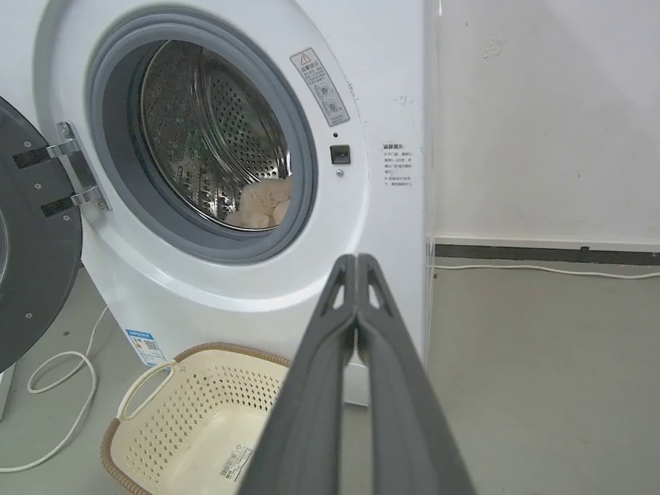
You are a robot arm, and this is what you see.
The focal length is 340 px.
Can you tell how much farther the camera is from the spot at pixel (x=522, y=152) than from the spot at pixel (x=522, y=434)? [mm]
247 mm.

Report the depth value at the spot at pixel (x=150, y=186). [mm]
563 mm.

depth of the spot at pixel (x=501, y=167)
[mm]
829 mm.

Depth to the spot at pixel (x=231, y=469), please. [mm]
573 mm.

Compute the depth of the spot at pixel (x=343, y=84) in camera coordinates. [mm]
346 mm.

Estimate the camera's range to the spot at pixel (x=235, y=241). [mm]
569 mm.

